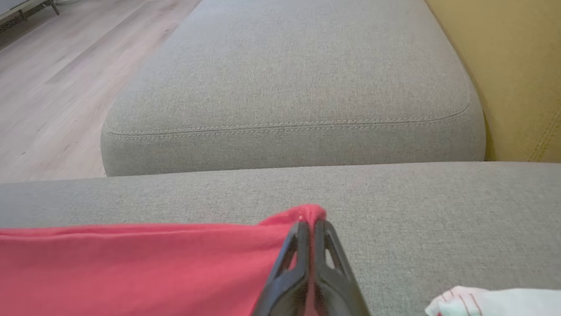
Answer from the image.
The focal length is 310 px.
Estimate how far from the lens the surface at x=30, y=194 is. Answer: 31.2cm
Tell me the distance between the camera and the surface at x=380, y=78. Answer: 40.7cm
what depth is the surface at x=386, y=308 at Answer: 15.7cm
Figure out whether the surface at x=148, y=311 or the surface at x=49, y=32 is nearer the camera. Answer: The surface at x=148, y=311
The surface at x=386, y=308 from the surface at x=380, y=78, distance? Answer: 32.0cm
